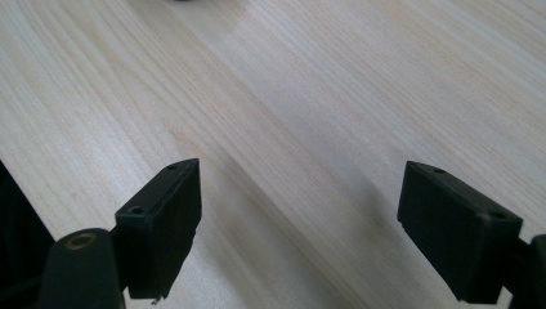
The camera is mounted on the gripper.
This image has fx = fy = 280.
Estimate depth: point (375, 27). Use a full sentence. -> Along the camera's viewing axis, point (375, 27) is 133 millimetres out.
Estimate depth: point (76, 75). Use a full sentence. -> Along the camera's viewing axis, point (76, 75) is 137 millimetres out.
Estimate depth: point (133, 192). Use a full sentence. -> Along the camera's viewing axis, point (133, 192) is 121 millimetres out.
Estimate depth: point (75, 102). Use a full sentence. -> Along the camera's viewing axis, point (75, 102) is 134 millimetres out.
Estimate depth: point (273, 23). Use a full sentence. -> Along the camera's viewing axis, point (273, 23) is 137 millimetres out.
